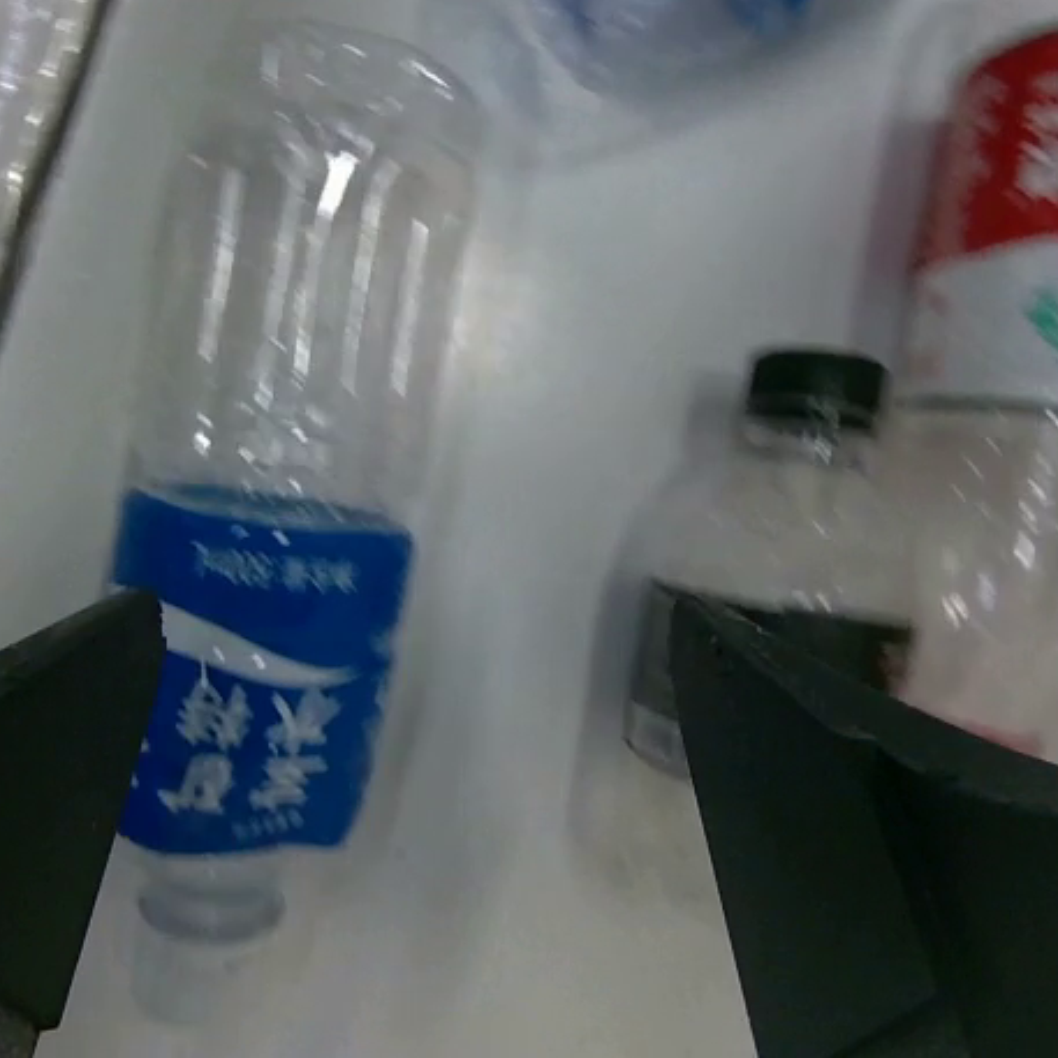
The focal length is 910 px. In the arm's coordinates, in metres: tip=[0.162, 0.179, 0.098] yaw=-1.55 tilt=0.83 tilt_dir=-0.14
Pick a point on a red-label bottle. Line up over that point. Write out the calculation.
Red-label bottle: pixel (1054, 202)
Spot straight below the gripper: (386, 578)
Error right in the image ≈ 0.152 m
Error up in the image ≈ 0.083 m
Image right, in the arm's axes = (cos(yaw), sin(yaw)) = (cos(-1.55), sin(-1.55)) = (0.021, -1.000)
Image up, in the arm's axes = (-sin(yaw), cos(yaw)) = (1.000, 0.021)
Move = error right * image right + error up * image up = 0.152 * (0.021, -1.000) + 0.083 * (1.000, 0.021) = (0.086, -0.150) m
Goal = tip + move = (0.162, 0.179) + (0.086, -0.150) = (0.248, 0.029) m
Distance to move = sqrt(0.086^2 + (-0.150)^2) = 0.173 m
Lined up already (within 0.02 m)? 0.173 >= 0.02, so no
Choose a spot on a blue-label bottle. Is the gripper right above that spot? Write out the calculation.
Blue-label bottle: pixel (265, 640)
Spot straight below the gripper: (386, 578)
Error right in the image ≈ -0.024 m
Error up in the image ≈ -0.010 m
Image right, in the arm's axes = (cos(yaw), sin(yaw)) = (cos(-1.55), sin(-1.55)) = (0.021, -1.000)
Image up, in the arm's axes = (-sin(yaw), cos(yaw)) = (1.000, 0.021)
Move = error right * image right + error up * image up = -0.024 * (0.021, -1.000) + (-0.010) * (1.000, 0.021) = (-0.011, 0.024) m
Goal = tip + move = (0.162, 0.179) + (-0.011, 0.024) = (0.151, 0.203) m
Distance to move = sqrt((-0.011)^2 + 0.024^2) = 0.026 m
Lined up (within 0.02 m)? 0.026 >= 0.02, so no
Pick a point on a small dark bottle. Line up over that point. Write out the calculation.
Small dark bottle: pixel (762, 572)
Spot straight below the gripper: (386, 578)
Error right in the image ≈ 0.083 m
Error up in the image ≈ -0.001 m
Image right, in the arm's axes = (cos(yaw), sin(yaw)) = (cos(-1.55), sin(-1.55)) = (0.021, -1.000)
Image up, in the arm's axes = (-sin(yaw), cos(yaw)) = (1.000, 0.021)
Move = error right * image right + error up * image up = 0.083 * (0.021, -1.000) + (-0.001) * (1.000, 0.021) = (0.001, -0.083) m
Goal = tip + move = (0.162, 0.179) + (0.001, -0.083) = (0.163, 0.096) m
Distance to move = sqrt(0.001^2 + (-0.083)^2) = 0.083 m
Lined up already (within 0.02 m)? 0.083 >= 0.02, so no
